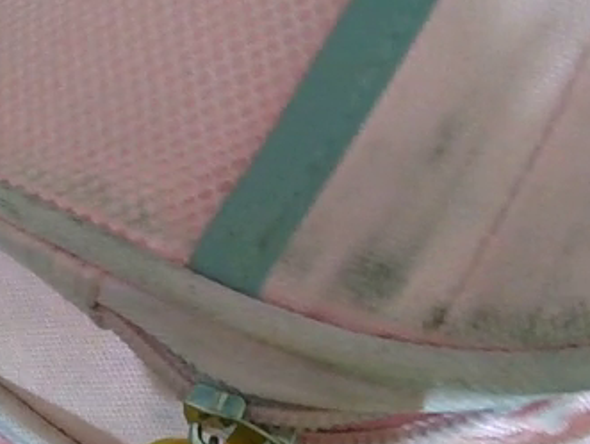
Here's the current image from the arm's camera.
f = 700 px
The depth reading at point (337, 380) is 8.6 centimetres.
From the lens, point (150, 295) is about 8.7 centimetres away.
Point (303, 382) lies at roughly 8.6 centimetres from the camera.
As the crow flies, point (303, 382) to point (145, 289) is 2.3 centimetres.
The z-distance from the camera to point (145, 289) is 8.7 centimetres.
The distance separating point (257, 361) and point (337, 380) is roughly 1.0 centimetres.
